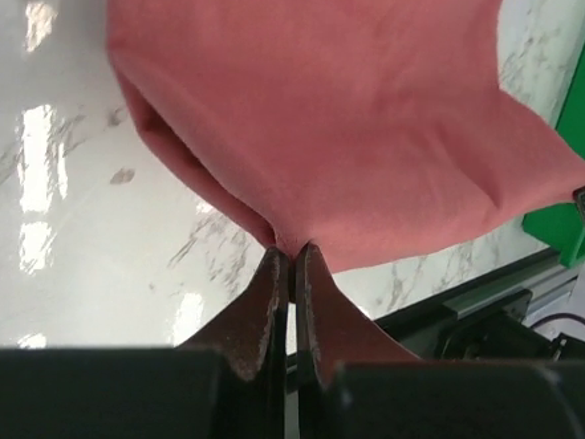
Judging by eye, the surface at (326, 15) is 9.6 in from the camera.
Judging by eye, the surface at (358, 85) is 10.6 in from the camera.
Judging by eye, the surface at (427, 112) is 11.3 in from the camera.
Judging by eye, the surface at (133, 198) is 8.9 in from the camera.
Judging by eye, the surface at (146, 124) is 7.3 in from the camera.
Judging by eye, the surface at (51, 313) is 8.8 in from the camera.
The range from the camera to the surface at (243, 185) is 6.5 in.
The segment joining the surface at (146, 124) and the surface at (133, 198) has a length of 2.0 in.
